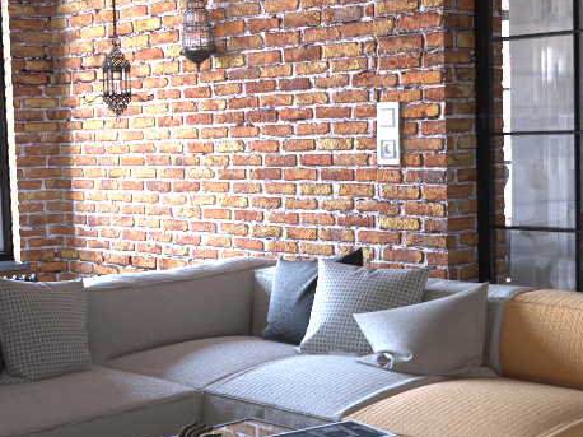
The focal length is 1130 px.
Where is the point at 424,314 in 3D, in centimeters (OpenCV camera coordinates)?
(45, 33, 383)

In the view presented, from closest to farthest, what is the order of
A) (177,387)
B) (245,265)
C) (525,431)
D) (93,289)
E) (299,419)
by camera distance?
(525,431) → (299,419) → (177,387) → (93,289) → (245,265)

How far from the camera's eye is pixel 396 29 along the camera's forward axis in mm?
4585

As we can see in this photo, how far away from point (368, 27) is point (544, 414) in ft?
6.88

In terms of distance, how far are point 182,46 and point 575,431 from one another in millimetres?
3066

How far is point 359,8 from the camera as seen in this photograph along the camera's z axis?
4.73 metres

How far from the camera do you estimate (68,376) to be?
3.93m

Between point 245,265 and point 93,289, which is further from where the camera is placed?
point 245,265

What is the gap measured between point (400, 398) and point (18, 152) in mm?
3756

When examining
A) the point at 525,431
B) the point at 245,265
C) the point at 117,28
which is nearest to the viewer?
the point at 525,431

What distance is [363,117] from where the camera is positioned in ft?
15.6

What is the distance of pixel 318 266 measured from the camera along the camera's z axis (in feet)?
14.4

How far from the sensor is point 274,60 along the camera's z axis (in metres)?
5.16

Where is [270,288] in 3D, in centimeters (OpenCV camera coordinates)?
(-9, 29, 474)

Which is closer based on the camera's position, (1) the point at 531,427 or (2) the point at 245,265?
(1) the point at 531,427

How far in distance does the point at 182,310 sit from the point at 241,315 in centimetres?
31

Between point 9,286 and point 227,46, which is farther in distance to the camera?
point 227,46

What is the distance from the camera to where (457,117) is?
4.47 metres

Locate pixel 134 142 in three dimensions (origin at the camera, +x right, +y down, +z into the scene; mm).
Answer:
(-828, -404, 6047)

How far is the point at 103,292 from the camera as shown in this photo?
14.5 ft

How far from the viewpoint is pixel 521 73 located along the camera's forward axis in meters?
4.38

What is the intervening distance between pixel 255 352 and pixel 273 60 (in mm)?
1568

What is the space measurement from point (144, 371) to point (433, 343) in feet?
3.59
